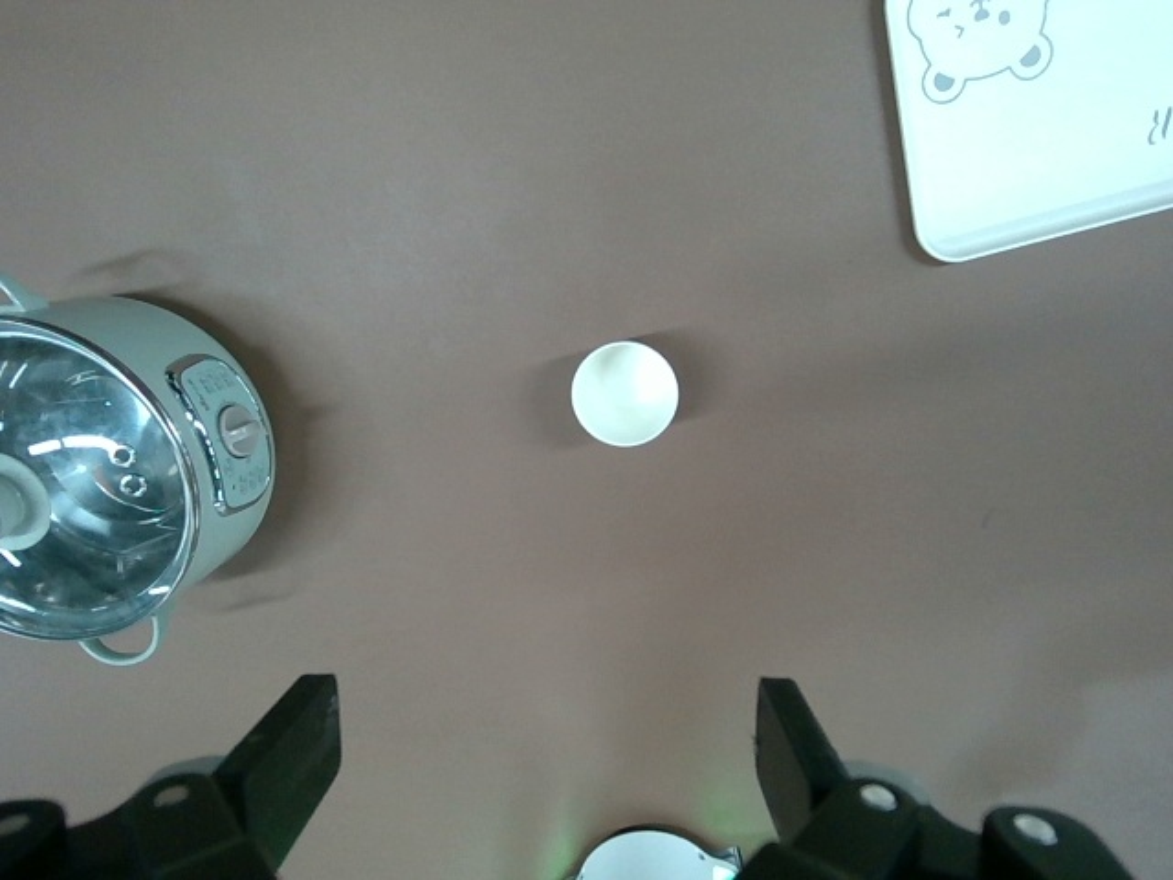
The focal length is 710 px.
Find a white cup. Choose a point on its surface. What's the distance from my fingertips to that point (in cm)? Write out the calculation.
Where the fingertips would meet: pixel (547, 716), depth ≈ 16.4 cm
White cup: pixel (625, 393), depth ≈ 57.2 cm
Forward = object depth - fingertip depth = 57.2 - 16.4 = 40.8 cm
Right of the fingertips ≈ 3.7 cm
Down from the fingertips ≈ -10.6 cm
Distance = sqrt(forward^2 + right^2 + down^2) = sqrt(40.8^2 + 3.7^2 + (-10.6)^2) = 42.3 cm
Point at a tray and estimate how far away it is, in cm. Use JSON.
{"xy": [1036, 101], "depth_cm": 52.3}
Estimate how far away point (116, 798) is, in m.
0.737
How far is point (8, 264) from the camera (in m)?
0.590
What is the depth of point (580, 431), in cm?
61.0
